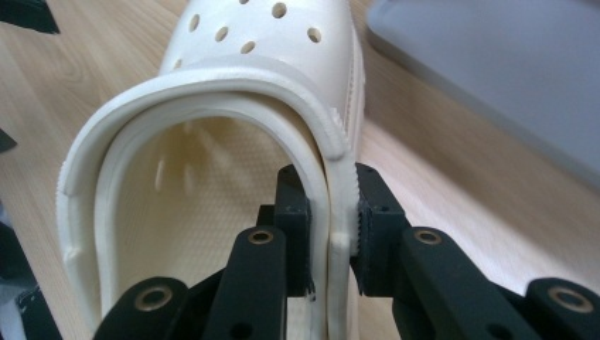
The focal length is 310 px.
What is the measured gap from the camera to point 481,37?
201 mm

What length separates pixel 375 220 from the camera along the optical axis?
0.245ft

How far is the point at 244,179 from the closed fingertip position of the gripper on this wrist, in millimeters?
68

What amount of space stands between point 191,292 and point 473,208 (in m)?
0.16

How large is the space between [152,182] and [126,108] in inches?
1.98

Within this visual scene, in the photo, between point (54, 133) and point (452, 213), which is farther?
point (54, 133)

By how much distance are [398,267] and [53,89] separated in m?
0.32

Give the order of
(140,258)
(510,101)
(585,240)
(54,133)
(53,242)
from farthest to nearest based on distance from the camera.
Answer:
(54,133) > (53,242) > (510,101) > (585,240) > (140,258)

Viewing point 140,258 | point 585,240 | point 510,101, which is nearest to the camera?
point 140,258

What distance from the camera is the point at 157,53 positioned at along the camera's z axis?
10.14 inches

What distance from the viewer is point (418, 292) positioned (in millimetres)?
61

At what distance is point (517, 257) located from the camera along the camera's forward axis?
16.0 centimetres

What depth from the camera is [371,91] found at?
0.685 feet

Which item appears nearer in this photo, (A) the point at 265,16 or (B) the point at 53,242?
(A) the point at 265,16

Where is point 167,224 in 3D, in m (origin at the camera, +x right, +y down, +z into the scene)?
(-0.056, 0.023, 0.131)

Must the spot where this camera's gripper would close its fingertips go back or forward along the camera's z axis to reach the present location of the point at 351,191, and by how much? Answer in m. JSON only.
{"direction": "back", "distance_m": 0.031}

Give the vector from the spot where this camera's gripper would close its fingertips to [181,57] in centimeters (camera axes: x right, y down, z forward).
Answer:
(-5.3, -4.9, 0.3)

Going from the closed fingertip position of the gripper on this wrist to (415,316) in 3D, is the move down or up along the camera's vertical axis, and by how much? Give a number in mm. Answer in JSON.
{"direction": "down", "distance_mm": 25}

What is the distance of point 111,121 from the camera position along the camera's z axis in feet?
0.23

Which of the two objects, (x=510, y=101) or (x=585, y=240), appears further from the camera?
(x=510, y=101)

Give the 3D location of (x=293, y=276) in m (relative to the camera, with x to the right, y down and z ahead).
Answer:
(-0.001, 0.026, 0.075)

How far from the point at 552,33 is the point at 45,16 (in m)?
0.30

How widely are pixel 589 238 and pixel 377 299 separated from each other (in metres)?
0.11

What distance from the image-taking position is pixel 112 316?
0.05m

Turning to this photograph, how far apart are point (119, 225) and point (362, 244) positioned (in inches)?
2.63

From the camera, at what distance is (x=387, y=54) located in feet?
0.71

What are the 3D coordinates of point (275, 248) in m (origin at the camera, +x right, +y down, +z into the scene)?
(-0.005, 0.017, 0.066)
